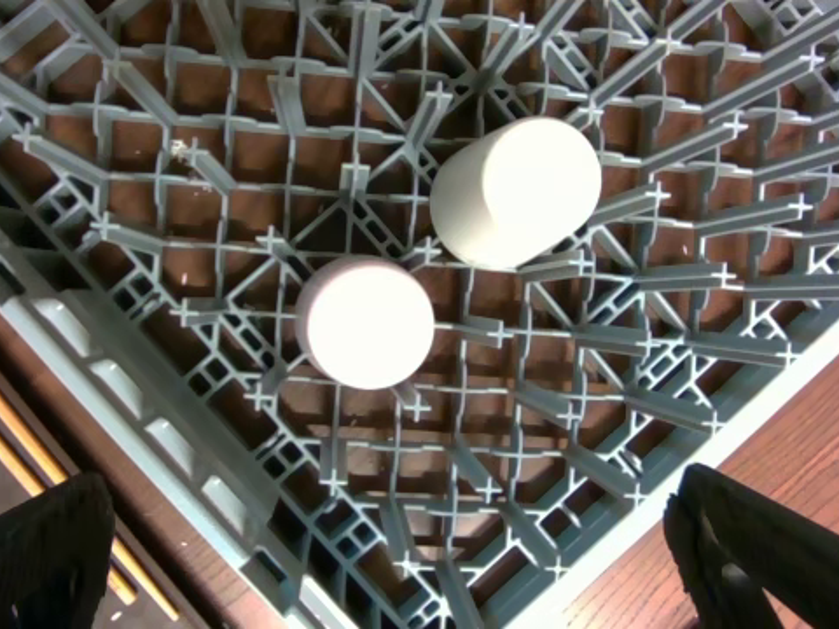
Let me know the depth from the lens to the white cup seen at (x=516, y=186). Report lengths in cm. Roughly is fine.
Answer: Seen from the camera, the white cup seen at (x=516, y=186) lies at a depth of 26 cm.
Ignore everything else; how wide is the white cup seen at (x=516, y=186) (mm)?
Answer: Side to side, the width of the white cup seen at (x=516, y=186) is about 60 mm.
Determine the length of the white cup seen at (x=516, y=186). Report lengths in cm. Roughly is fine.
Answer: The length of the white cup seen at (x=516, y=186) is about 9 cm.
